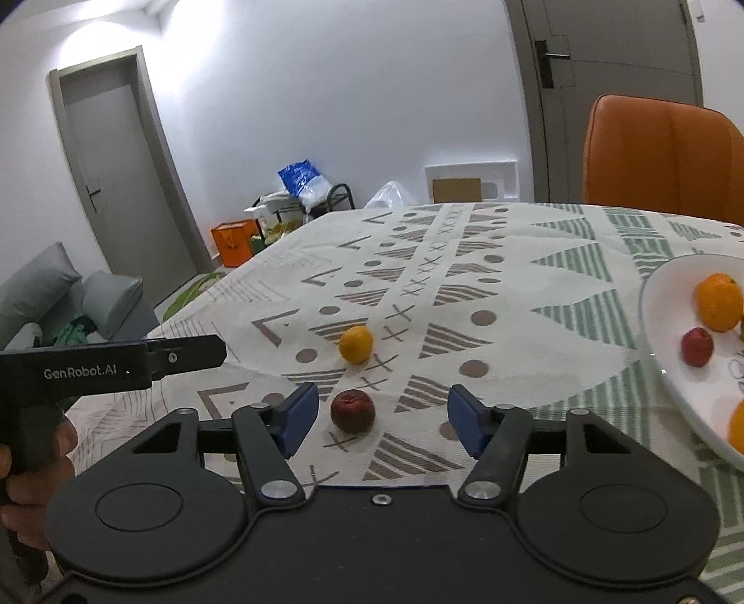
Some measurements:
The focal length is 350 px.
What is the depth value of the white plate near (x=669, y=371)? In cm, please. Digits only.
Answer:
12
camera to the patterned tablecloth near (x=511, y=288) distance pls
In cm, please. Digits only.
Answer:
27
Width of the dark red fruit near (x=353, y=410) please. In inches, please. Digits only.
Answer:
1
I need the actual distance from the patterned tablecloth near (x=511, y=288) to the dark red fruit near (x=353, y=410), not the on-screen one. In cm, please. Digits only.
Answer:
16
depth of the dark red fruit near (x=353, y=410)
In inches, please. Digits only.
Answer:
7
